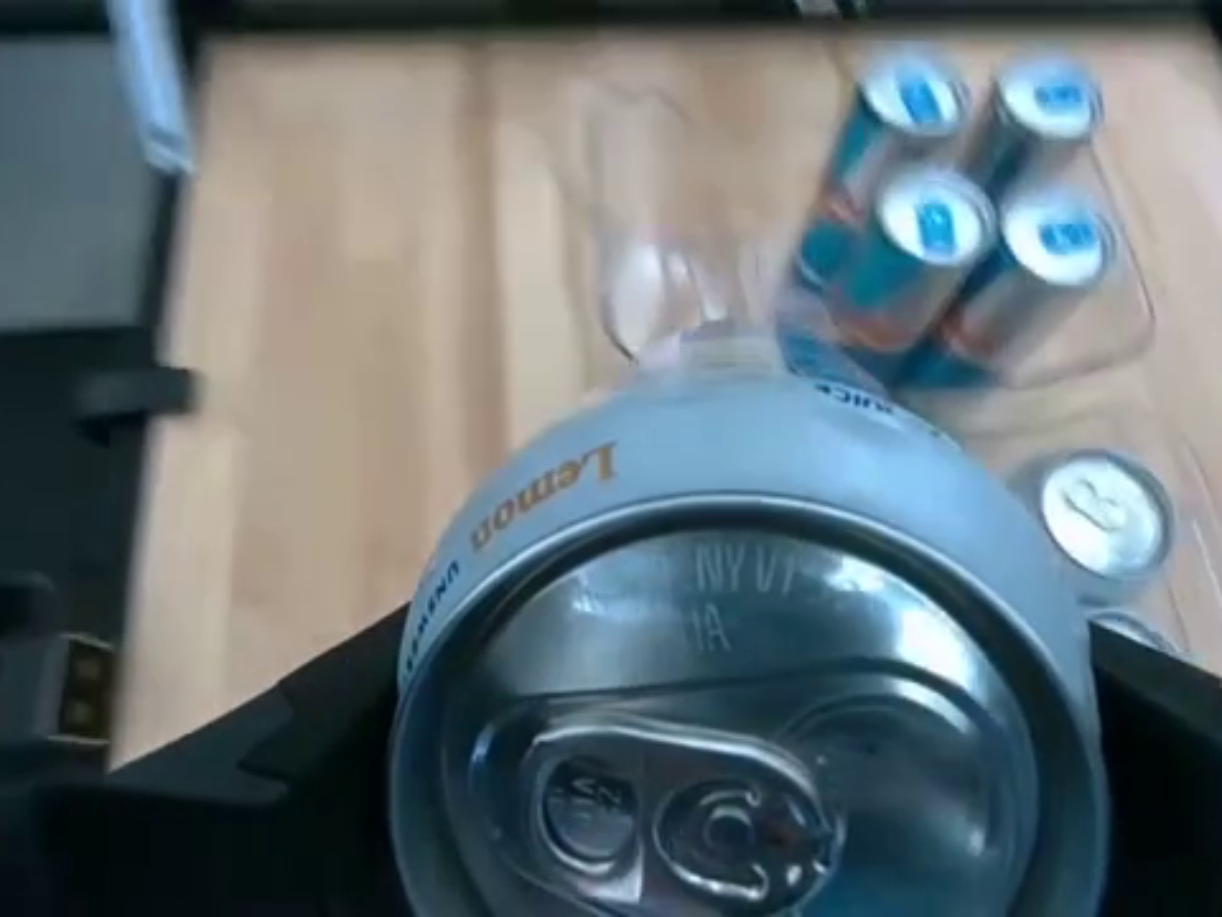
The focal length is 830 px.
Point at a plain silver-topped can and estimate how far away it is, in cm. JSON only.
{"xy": [749, 711], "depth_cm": 6.5}
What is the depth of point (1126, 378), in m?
0.496
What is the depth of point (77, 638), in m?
0.347
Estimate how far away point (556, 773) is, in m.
0.067
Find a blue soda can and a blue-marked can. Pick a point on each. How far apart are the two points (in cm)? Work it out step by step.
Blue soda can: at (1042, 110), depth ≈ 38.2 cm
Blue-marked can: at (1042, 268), depth ≈ 35.3 cm
Gap in the image plane ≈ 8.2 cm
Depth gap = 38.2 - 35.3 = 2.9 cm
Distance = √(gap in the image plane² + depth gap²) = √(8.2² + 2.9²) = 8.7 cm
